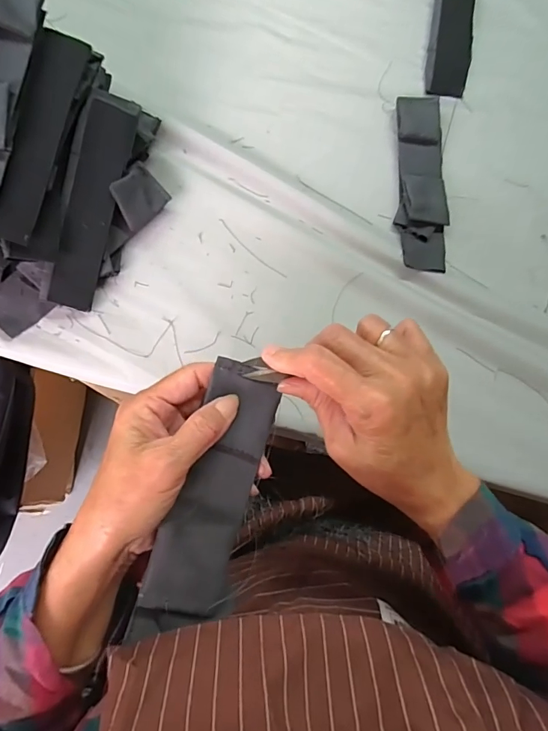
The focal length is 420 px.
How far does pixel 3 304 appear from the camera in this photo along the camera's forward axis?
1.260 ft

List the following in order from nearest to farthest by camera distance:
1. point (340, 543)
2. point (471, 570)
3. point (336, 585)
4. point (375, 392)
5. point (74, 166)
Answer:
point (375, 392) → point (471, 570) → point (336, 585) → point (74, 166) → point (340, 543)

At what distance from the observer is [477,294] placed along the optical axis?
414mm

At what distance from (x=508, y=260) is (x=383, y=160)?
16.5 centimetres

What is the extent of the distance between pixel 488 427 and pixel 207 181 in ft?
1.215

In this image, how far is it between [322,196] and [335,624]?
1.234 ft

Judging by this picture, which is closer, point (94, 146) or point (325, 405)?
point (325, 405)

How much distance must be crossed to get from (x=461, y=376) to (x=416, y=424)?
0.643 ft

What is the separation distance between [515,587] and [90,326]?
382 millimetres

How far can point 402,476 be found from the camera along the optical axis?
0.766 feet

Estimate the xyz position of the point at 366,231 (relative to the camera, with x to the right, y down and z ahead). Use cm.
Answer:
(9.3, -13.5, 42.4)

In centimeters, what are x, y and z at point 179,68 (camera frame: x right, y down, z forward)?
(-10.8, -33.8, 48.0)

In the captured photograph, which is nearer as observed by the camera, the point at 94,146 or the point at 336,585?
the point at 336,585

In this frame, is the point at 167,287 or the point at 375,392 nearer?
the point at 375,392

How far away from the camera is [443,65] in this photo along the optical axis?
1.570 feet

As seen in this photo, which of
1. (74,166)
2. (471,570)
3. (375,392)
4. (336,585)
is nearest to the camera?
(375,392)

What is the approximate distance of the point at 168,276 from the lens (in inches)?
16.13

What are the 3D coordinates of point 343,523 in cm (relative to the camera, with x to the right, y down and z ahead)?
(7.7, 17.6, 46.7)

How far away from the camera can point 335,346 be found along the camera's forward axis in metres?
0.241

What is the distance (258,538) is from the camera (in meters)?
0.397

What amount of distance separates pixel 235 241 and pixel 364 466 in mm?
273

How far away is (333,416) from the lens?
250 mm

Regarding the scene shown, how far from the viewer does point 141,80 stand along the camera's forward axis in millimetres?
462
